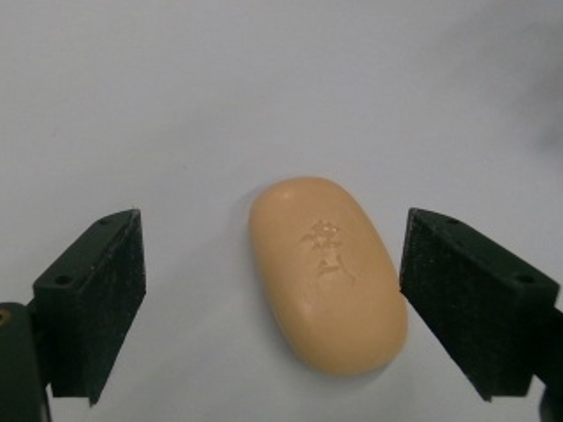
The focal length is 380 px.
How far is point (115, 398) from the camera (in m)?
0.156
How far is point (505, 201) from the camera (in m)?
0.208
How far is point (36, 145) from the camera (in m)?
0.218
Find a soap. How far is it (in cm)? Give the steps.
Position in the image: (326, 268)
Endpoints: (296, 178), (360, 372)
Size in the image = √((360 - 296)² + (372 - 178)²) = 204 px
Actual size ≈ 8.9 cm
Distance = focal length × actual size / size in the image = 380 × 8.9 / 204 = 16.6 cm
